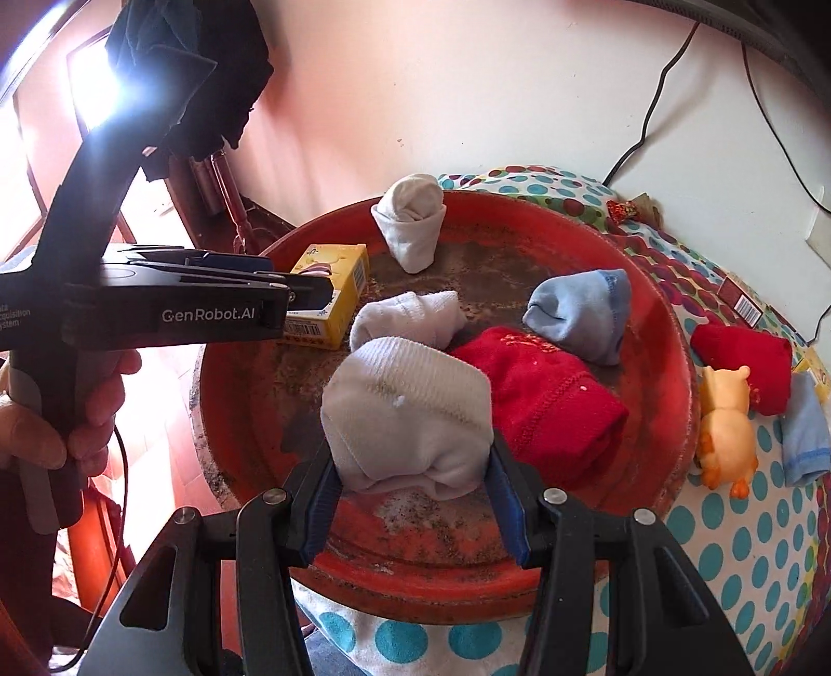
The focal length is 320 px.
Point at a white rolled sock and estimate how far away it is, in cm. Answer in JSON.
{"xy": [405, 416], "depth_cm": 9.1}
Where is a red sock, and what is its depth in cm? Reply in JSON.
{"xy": [540, 395], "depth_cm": 13.0}
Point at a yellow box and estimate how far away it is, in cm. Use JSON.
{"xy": [348, 297], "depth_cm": 22.0}
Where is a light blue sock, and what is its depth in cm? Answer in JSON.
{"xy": [577, 312], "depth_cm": 16.6}
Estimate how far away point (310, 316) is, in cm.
19.2
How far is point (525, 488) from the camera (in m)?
0.080
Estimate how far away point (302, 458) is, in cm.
16.4
